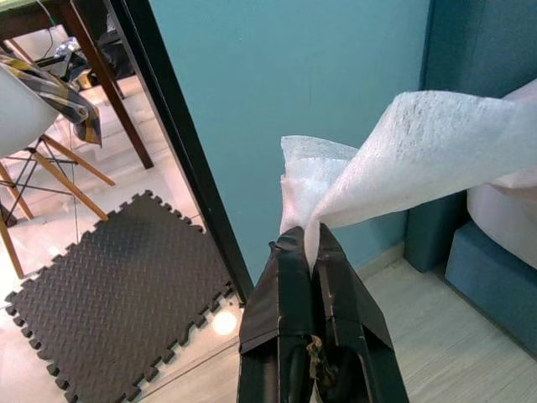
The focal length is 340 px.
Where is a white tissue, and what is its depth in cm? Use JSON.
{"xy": [439, 143], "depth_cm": 6.9}
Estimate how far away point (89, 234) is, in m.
1.154
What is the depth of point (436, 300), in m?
0.807
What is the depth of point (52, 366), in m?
0.827
